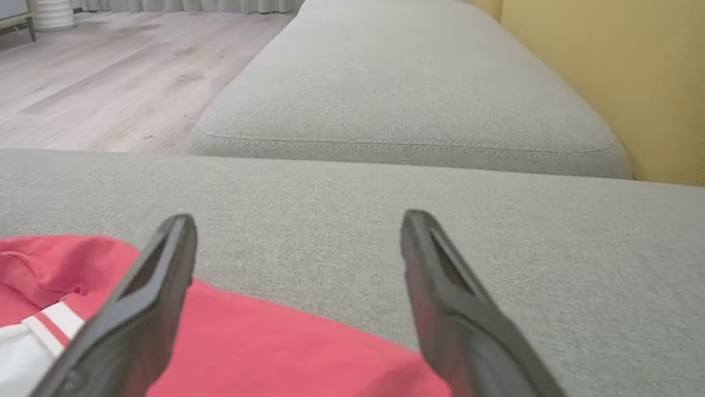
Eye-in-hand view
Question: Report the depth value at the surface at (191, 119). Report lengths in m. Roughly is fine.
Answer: approx. 1.6 m

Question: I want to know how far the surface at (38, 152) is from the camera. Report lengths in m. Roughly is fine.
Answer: approx. 0.5 m

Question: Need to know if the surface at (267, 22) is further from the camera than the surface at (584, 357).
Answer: yes

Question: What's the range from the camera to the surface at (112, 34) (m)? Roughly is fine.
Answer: approx. 2.9 m

